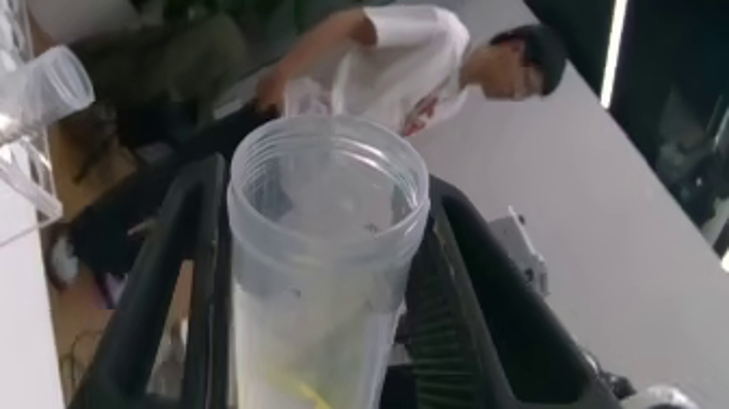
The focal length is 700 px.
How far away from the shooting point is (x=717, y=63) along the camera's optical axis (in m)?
4.798

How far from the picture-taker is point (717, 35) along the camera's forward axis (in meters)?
4.718

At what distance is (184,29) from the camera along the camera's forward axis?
2595mm

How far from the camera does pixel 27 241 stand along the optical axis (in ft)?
1.453

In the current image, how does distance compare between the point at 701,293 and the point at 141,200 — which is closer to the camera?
the point at 141,200

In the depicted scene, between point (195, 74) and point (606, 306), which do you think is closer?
point (195, 74)

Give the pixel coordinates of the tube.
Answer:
(319, 323)

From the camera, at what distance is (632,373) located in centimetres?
298.2

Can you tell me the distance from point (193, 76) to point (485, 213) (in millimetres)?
1532

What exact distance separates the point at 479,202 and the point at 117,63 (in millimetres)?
1814

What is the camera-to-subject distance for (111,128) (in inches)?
122.17

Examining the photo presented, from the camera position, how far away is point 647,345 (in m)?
3.027

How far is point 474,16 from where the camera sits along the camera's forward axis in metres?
4.071

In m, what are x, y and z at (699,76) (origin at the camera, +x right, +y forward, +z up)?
(2.155, 4.954, 0.829)

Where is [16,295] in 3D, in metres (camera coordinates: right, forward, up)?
(-0.212, 0.400, -0.055)

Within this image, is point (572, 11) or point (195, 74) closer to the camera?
point (195, 74)

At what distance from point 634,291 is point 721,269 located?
0.348 meters

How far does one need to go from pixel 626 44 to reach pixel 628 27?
0.129 metres
